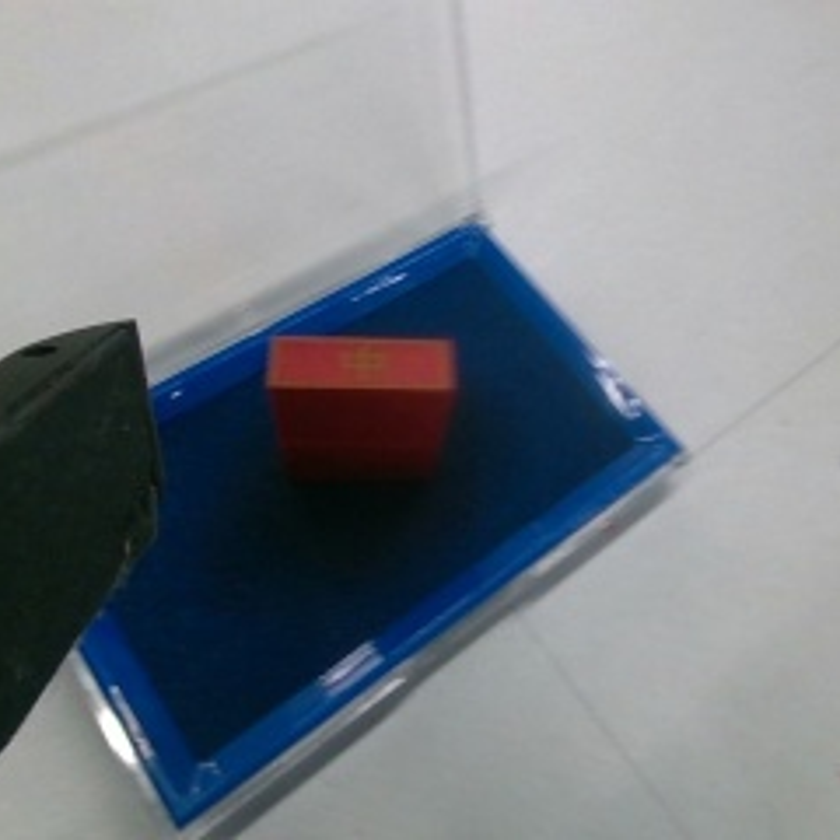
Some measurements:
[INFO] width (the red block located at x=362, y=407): 3.4 centimetres.
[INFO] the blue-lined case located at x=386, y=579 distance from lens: 16.2 centimetres.
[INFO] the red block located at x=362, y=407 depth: 14.2 centimetres.
